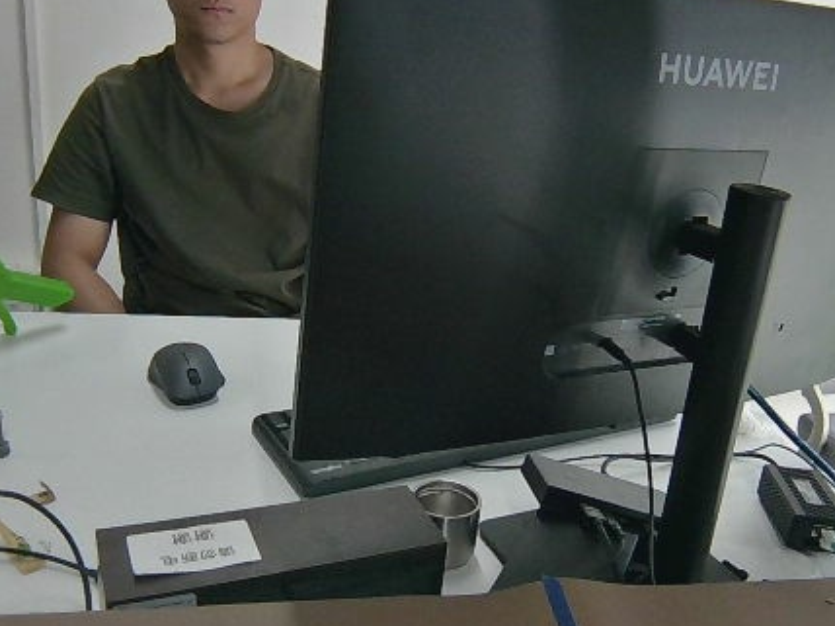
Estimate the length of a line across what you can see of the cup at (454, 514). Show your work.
Actual size ≈ 6.7 cm
Edge pixels: (441, 480), (471, 556)
Size in pixels = √((471 − 441)² + (556 − 480)²) = 82 px
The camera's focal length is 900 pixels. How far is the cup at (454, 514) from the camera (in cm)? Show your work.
Distance = focal length × actual size ÷ size in pixels = 900 × 6.7 ÷ 82 = 73.5 cm
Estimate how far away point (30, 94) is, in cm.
209.6
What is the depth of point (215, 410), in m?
0.916
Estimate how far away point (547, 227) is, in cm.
58.0
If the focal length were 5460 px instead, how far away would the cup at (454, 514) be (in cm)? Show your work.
Distance = focal length × actual size ÷ size in pixels = 5460 × 6.7 ÷ 82 = 446.1 cm
